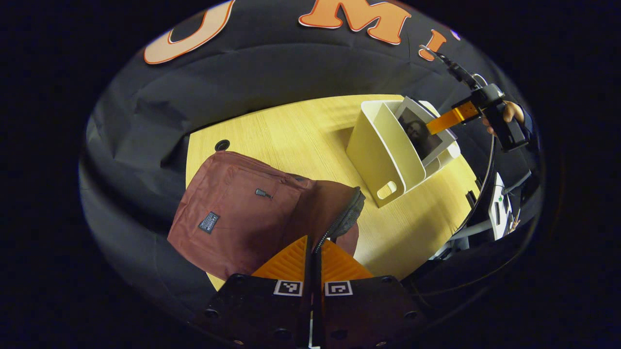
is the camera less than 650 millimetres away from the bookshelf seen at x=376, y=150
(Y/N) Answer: Y
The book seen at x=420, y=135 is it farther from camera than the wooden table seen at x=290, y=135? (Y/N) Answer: N
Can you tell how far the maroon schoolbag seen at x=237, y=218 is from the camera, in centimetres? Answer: 27.9 centimetres
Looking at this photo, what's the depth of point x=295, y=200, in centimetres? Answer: 32.5 centimetres
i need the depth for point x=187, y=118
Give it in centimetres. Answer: 38.6 centimetres
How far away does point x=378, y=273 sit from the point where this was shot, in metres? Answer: 0.311 metres
